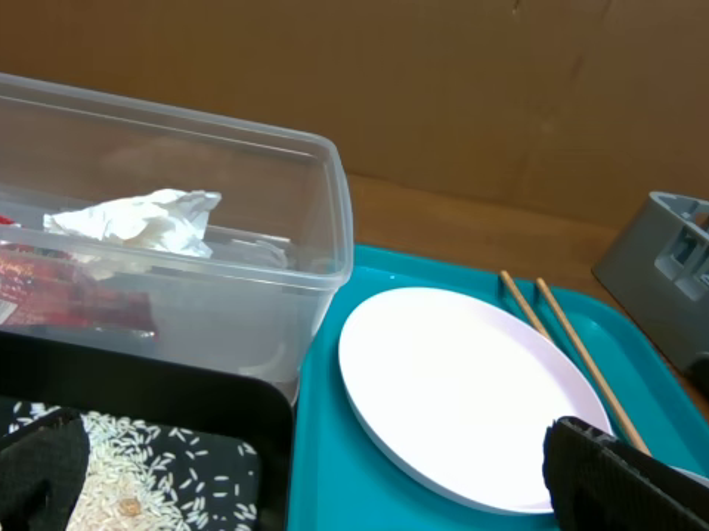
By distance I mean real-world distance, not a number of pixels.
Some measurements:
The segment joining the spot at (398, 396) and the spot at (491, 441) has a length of 2.5 inches.
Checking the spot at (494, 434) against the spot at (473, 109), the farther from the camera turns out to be the spot at (473, 109).
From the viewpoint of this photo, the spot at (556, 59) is 22.1 inches away.
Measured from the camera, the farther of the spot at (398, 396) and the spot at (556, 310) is the spot at (556, 310).
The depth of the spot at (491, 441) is 12.2 inches.
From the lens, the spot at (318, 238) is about 13.2 inches away.
